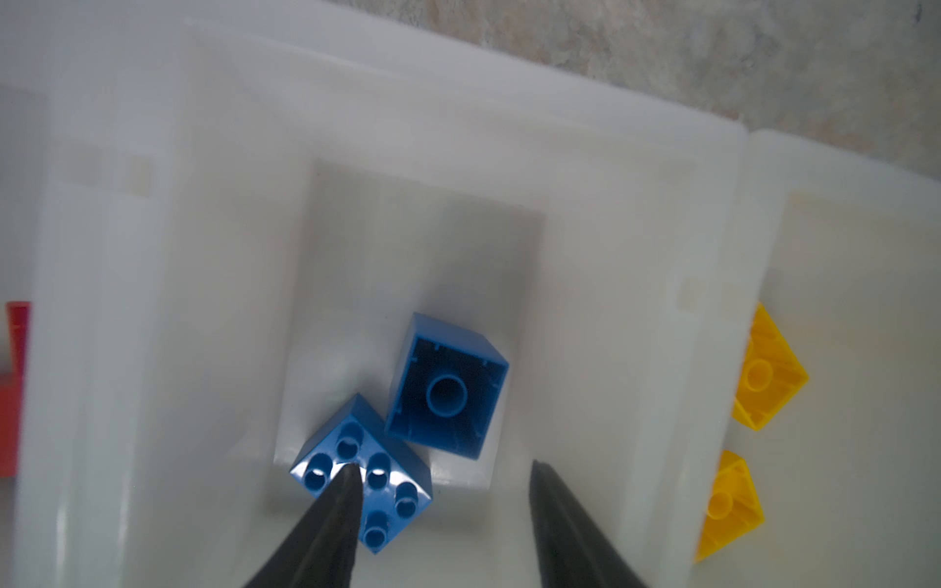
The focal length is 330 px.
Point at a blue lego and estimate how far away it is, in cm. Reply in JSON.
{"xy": [452, 368], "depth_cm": 11.0}
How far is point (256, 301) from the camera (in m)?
0.104
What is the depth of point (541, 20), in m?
0.141
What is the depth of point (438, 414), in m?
0.114
